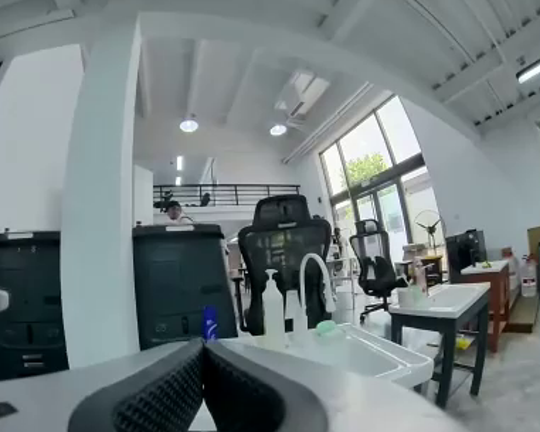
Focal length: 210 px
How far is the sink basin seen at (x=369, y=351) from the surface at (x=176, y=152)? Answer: Approximately 7.41 m.
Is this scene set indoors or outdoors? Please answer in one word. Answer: Indoors
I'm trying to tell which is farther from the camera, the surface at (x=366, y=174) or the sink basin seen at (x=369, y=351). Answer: The surface at (x=366, y=174).
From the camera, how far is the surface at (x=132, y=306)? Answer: Approximately 0.69 m.
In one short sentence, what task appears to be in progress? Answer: The gripper appears to be positioned near a sink, but it is not clear which task it is performing.
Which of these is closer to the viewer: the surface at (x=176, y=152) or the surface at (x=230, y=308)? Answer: The surface at (x=230, y=308).
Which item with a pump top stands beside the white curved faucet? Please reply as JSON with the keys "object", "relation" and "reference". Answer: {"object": "white pump bottle", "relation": "next to", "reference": "white curved faucet"}
